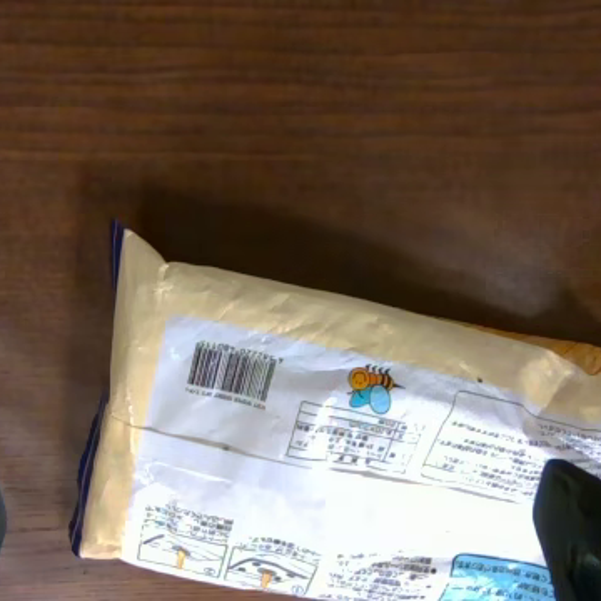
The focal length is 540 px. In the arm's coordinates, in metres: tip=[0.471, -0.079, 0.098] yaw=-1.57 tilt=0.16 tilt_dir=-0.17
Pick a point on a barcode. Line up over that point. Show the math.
Barcode: at (232, 369)
Spot straight below the gripper: (265, 344)
Offset right in the image ≈ -0.010 m
Offset up in the image ≈ -0.008 m
Image right, in the arm's axes = (cos(yaw), sin(yaw)) = (cos(-1.57), sin(-1.57)) = (0.001, -1.000)
Image up, in the arm's axes = (-sin(yaw), cos(yaw)) = (1.000, 0.001)
Move = offset right * image right + offset up * image up = -0.010 * (0.001, -1.000) + (-0.008) * (1.000, 0.001) = (-0.008, 0.010) m
New position = tip + move = (0.471, -0.079) + (-0.008, 0.010) = (0.463, -0.069) m
Distance to move = sqrt((-0.008)^2 + 0.010^2) = 0.013 m
Lined up before the move (within 0.02 m)? 0.013 < 0.02, so yes
